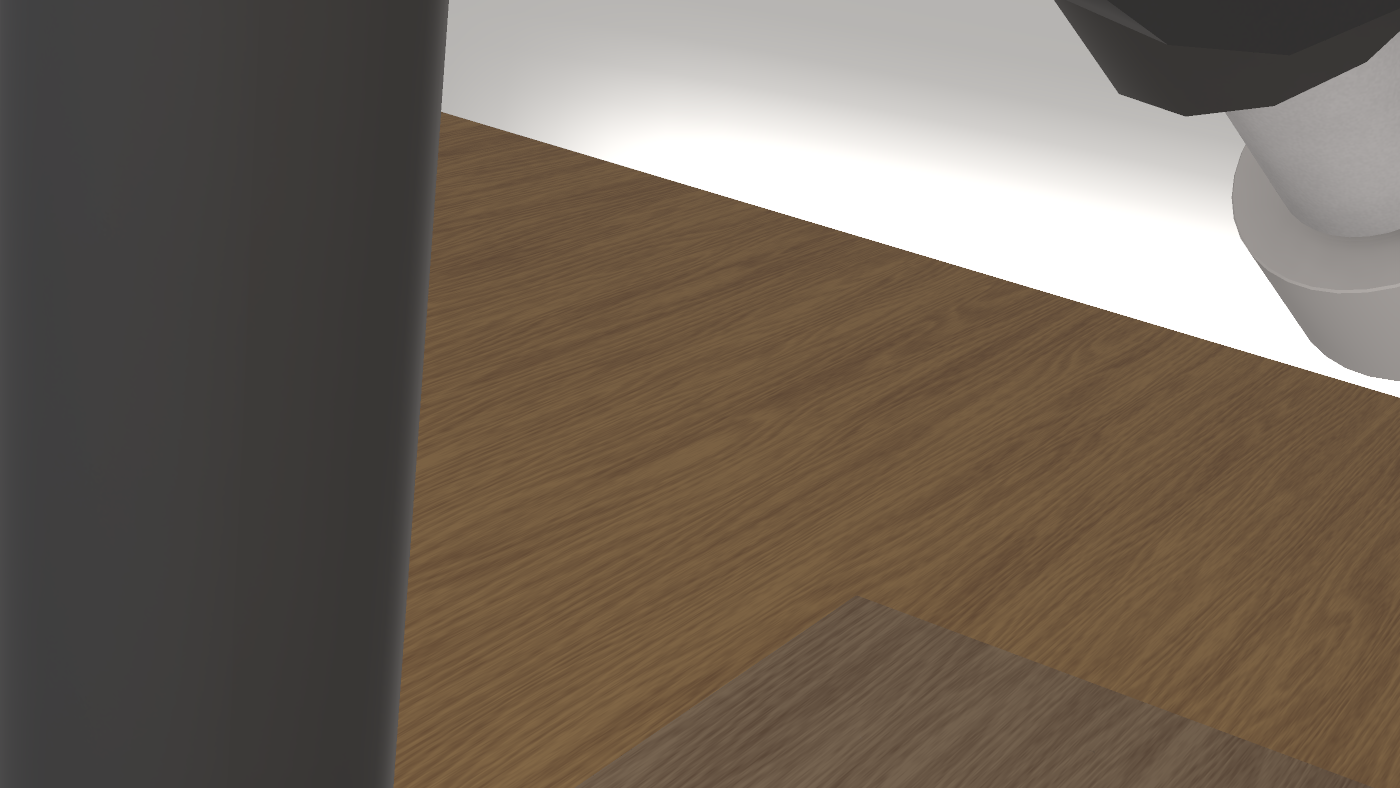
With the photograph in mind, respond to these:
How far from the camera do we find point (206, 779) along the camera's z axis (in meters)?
0.426

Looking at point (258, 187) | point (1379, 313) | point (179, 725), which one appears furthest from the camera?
point (1379, 313)

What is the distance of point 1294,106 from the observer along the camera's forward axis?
442 millimetres

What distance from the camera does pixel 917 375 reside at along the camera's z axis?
418.8cm

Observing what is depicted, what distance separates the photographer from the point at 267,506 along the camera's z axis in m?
0.410

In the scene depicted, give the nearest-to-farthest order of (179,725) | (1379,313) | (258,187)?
(258,187)
(179,725)
(1379,313)

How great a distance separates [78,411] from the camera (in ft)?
1.322

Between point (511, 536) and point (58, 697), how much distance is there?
2.782 metres

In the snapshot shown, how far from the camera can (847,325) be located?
4.412m

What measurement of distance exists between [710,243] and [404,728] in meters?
2.318

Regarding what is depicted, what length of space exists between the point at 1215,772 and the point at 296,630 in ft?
2.078

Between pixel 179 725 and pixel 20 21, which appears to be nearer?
pixel 20 21

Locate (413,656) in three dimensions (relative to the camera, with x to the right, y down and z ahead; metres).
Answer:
(-0.353, 0.324, 2.805)

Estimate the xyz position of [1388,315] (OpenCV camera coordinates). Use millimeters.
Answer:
(143, -16, 473)

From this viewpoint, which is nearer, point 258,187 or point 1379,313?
point 258,187

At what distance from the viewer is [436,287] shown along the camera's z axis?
4218 millimetres

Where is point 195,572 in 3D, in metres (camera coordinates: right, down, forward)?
(-0.091, 0.032, 0.410)

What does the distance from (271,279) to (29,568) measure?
7.7 centimetres

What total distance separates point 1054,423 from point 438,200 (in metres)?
1.461

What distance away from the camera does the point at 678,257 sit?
4.669 metres

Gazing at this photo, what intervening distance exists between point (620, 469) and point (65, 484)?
3.099 meters

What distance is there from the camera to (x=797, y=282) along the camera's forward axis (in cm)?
463.8
